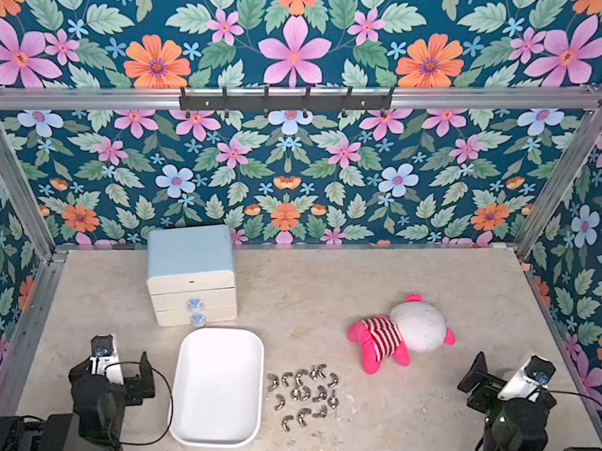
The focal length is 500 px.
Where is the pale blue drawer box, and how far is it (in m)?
(191, 276), 0.991 m
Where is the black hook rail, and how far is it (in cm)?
(225, 102), 95.5 cm
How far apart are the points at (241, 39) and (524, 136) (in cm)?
61.6
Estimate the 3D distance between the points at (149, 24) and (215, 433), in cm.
72.8
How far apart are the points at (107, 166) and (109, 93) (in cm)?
17.9
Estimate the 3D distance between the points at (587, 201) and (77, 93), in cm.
105.4
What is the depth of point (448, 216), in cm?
120.3
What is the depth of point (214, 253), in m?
1.005
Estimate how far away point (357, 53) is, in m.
0.898
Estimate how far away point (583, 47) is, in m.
0.888
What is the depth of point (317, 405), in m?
0.958
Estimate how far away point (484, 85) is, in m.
0.950
